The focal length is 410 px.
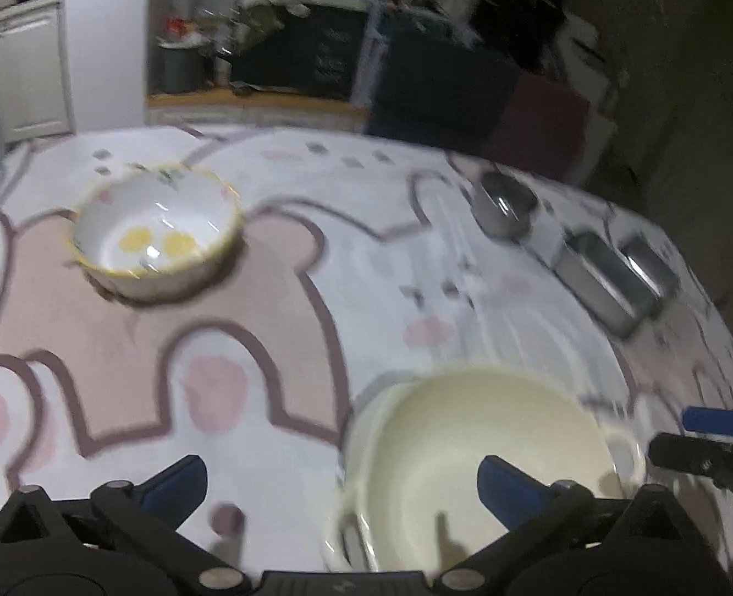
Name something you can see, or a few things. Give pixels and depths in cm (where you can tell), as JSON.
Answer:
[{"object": "round steel bowl", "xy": [503, 207]}, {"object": "bear-print tablecloth", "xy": [255, 348], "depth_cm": 29.3}, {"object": "floral bowl", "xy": [156, 238], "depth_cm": 33.4}, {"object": "cream two-handled bowl", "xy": [481, 436], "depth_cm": 25.6}]

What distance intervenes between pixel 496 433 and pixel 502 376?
0.135ft

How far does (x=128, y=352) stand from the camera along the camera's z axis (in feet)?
0.86

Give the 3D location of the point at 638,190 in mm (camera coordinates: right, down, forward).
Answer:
(2183, -954, 2706)

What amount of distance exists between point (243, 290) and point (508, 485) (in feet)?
0.88

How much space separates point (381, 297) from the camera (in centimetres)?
35.9

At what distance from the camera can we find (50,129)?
5.403ft

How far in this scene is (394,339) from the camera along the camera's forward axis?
330 mm

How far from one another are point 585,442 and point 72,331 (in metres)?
0.39

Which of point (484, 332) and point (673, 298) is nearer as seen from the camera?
point (484, 332)

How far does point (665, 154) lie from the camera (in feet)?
7.88

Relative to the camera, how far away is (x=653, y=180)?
254.1cm

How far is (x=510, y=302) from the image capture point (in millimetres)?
400

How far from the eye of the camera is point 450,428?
249 mm

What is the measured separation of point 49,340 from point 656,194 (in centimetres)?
348.1

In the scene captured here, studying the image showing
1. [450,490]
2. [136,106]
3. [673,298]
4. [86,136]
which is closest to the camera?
[450,490]

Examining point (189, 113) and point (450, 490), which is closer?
point (450, 490)

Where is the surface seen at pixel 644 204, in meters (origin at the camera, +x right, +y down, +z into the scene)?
(2.181, -0.828, 2.646)
